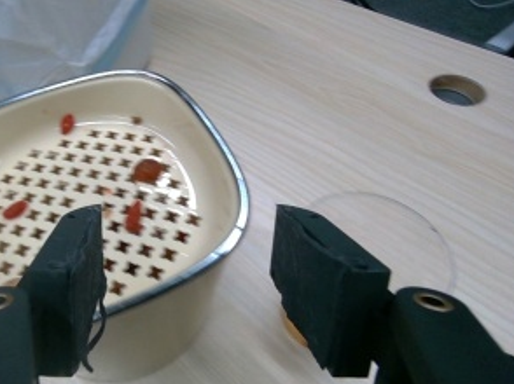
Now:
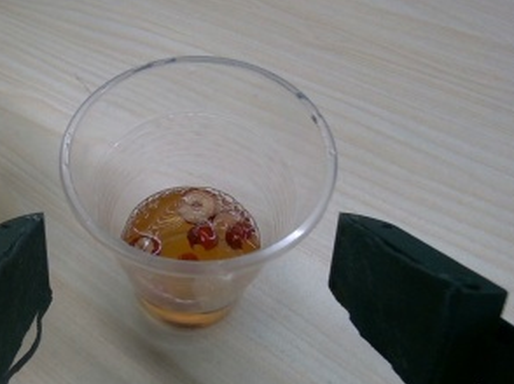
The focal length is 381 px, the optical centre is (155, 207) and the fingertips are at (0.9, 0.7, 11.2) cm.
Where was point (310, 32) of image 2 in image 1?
[420, 141]
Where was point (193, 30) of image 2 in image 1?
[324, 128]
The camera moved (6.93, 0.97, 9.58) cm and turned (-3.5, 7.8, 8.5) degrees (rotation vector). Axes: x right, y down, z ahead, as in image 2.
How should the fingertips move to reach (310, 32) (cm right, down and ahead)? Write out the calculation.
Match in image 1: (420, 141)
Lens distortion: small
With the camera's turn undone = (420, 141) rotated by (3.5, -7.8, -8.5) degrees = (340, 90)
Parallax in y = 90 − 32 = 58 px
Pixels from centre = 90 − 207 = -117 px
Depth = (focal length × move down − pixels from centre × move ahead) / parallax = (381 × 0.97 − (-117) × 9.58) / 58 = (369.57 − (-1120.86)) / 58 = 1490.43 / 58 = 25.7 cm
Right of the camera ≈ 10.6 cm
Down from the camera ≈ -11.9 cm
From the fingertips = (right, down, depth) − fingertips = (10.6, -11.9, 25.7) − (0.9, 0.7, 11.2) = (9.7, -12.6, 14.5) cm
Between the fingers? no
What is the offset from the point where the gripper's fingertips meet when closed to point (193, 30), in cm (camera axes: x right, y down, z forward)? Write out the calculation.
Match in image 1: (324, 128)
Lens distortion: small
With the camera's turn undone = (324, 128) rotated by (3.5, -7.8, -8.5) degrees = (253, 88)
Parallax in x = 253 − 193 = 60 px
Pixels from centre = 253 − 155 = 98 px
Depth = (focal length × move right − pixels from centre × move ahead) / parallax = (381 × 6.93 − 98 × 9.58) / 60 = (2640.33 − 938.84) / 60 = 1701.49 / 60 = 28.4 cm
Right of the camera = (x − centre x) × depth / focal length = (193 − 155) × 28.4 / 381 = 2.8 cm
Down from the camera = (y − centre y) × depth / focal length = (30 − 207) × 28.4 / 381 = -13.2 cm
From the fingertips = (right, down, depth) − fingertips = (2.8, -13.2, 28.4) − (0.9, 0.7, 11.2) = (1.9, -13.9, 17.2) cm
Between the fingers? no
